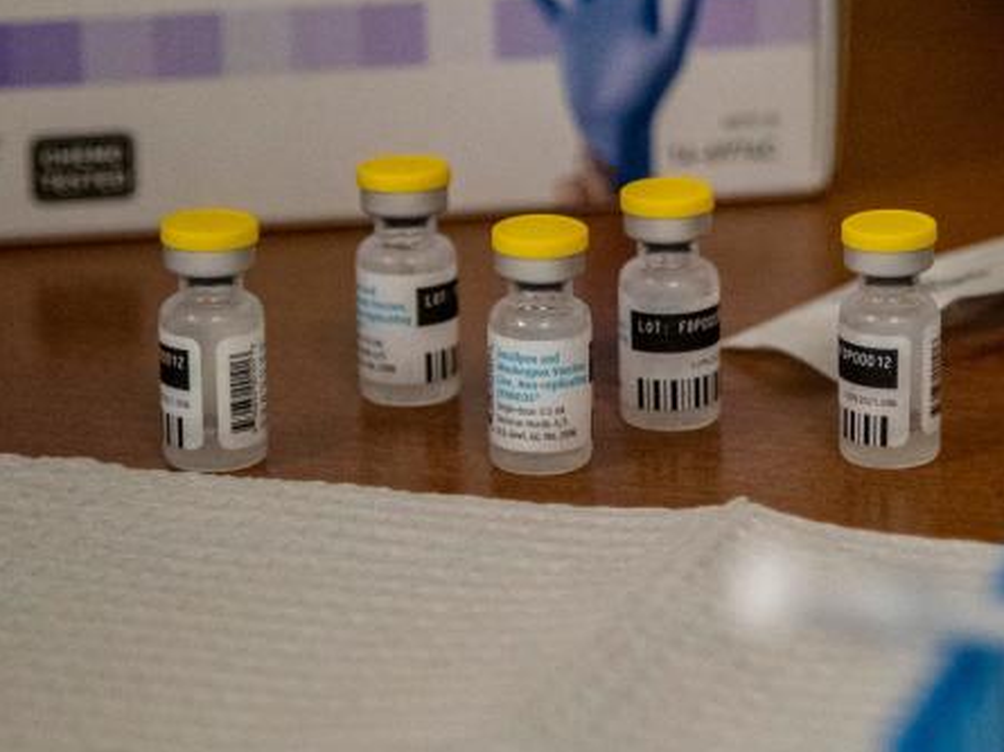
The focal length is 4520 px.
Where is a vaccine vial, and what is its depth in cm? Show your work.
Position in the image: (213, 344)
Endpoints: (206, 206), (215, 470)
Apparent size = √((215 - 206)² + (470 - 206)²) = 264 px
True size ≈ 3.7 cm
Depth = focal length × true size / apparent size = 4520 × 3.7 / 264 = 63.3 cm
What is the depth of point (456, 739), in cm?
56.2
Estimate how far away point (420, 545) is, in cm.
61.2
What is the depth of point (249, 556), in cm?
60.9
